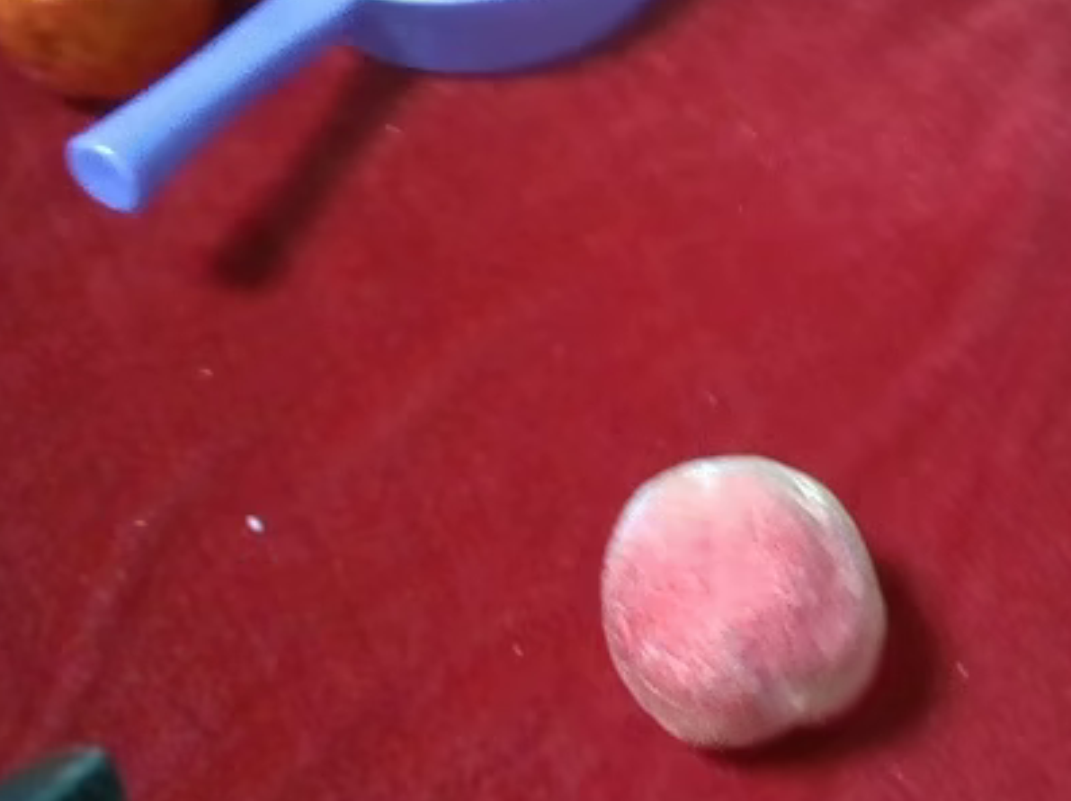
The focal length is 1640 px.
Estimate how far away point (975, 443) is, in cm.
46.1
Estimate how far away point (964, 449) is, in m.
0.460
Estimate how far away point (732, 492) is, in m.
0.383
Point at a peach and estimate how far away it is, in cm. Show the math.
Position in the image: (740, 600)
Opposite edges: (695, 462), (782, 734)
Apparent size = sqrt((782 - 695)^2 + (734 - 462)^2) = 286 px
Actual size: about 6.9 cm
Distance = focal length * actual size / apparent size = 1640 * 6.9 / 286 = 39.6 cm
